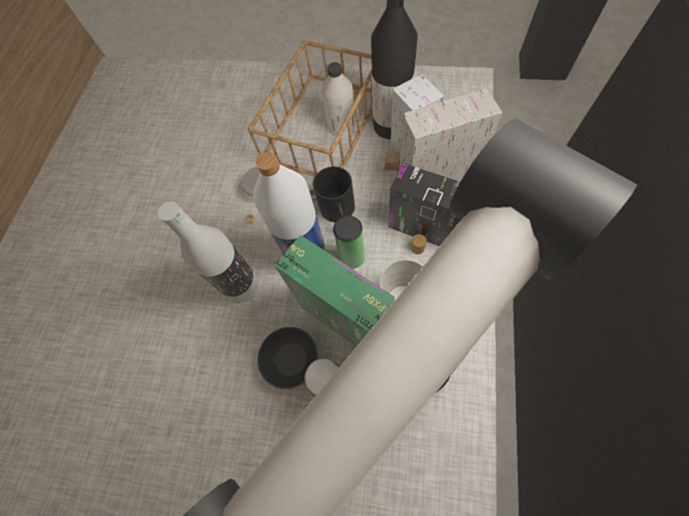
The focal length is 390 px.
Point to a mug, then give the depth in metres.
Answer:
[334, 187], 0.855 metres

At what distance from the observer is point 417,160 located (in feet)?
2.314

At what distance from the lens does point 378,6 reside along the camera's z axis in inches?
95.24

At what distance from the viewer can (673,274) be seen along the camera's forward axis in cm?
68.3

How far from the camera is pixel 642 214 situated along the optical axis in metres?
0.791

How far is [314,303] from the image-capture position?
61.1 centimetres

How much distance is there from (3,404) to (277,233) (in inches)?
25.24

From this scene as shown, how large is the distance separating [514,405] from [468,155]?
1.095 metres

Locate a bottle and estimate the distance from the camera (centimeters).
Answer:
[338, 99], 82.9 centimeters

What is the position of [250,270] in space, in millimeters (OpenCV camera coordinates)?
(-182, 24, 747)

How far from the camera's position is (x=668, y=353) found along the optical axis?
67.7cm

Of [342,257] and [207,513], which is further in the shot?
[342,257]

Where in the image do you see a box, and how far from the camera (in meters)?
(332, 291), 0.546 meters

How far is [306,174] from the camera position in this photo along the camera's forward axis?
35.31 inches

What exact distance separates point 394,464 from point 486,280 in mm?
512

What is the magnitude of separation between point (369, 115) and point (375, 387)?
2.676ft

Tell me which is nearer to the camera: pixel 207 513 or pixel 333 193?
pixel 207 513

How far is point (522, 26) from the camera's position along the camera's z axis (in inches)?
88.09

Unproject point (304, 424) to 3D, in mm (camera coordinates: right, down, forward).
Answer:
(-28, 117, 271)

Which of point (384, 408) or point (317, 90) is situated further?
point (317, 90)
